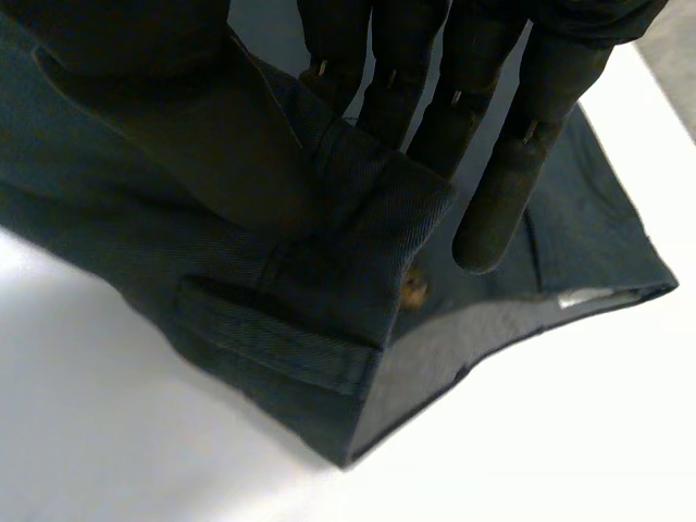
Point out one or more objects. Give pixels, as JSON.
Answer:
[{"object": "button", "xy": [413, 287]}]

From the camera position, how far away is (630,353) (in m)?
0.274

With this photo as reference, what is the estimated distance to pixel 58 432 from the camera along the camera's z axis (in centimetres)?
15.0

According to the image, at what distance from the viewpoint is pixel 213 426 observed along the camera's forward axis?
16.6 cm

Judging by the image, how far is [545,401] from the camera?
0.226m

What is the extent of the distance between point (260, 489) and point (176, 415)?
4.3 cm

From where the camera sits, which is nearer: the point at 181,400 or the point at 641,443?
the point at 181,400

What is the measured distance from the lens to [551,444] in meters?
0.214

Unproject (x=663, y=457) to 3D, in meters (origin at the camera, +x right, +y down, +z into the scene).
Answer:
(0.189, 0.118, 0.250)

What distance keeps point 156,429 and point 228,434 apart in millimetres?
27

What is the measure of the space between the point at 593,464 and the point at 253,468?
0.180 meters

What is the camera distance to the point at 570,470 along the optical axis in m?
0.214

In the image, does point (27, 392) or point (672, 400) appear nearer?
point (27, 392)

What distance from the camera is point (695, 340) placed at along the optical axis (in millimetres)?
310

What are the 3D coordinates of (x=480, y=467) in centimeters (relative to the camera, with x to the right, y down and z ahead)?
(6.2, 9.6, 19.4)

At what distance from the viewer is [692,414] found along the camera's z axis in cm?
27.6

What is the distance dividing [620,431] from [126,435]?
0.841ft
